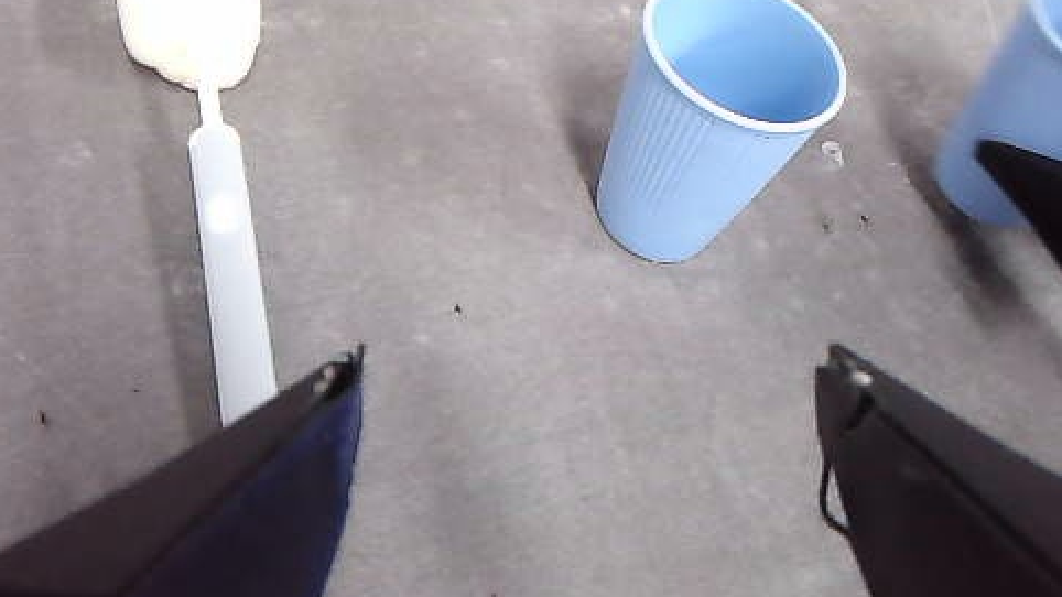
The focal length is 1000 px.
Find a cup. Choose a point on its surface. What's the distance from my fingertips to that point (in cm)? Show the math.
Where the fingertips would meet: pixel (599, 422), depth ≈ 12.3 cm
Cup: pixel (734, 80), depth ≈ 43.1 cm
Forward = object depth - fingertip depth = 43.1 - 12.3 = 30.8 cm
Right of the fingertips ≈ 6.1 cm
Down from the fingertips ≈ -7.4 cm
Total distance = √(forward² + right² + down²) = √(30.8² + 6.1² + (-7.4)²) = 32.3 cm
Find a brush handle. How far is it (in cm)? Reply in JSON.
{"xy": [214, 146], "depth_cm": 38.1}
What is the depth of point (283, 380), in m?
0.356
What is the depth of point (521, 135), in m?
0.464
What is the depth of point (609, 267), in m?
0.430
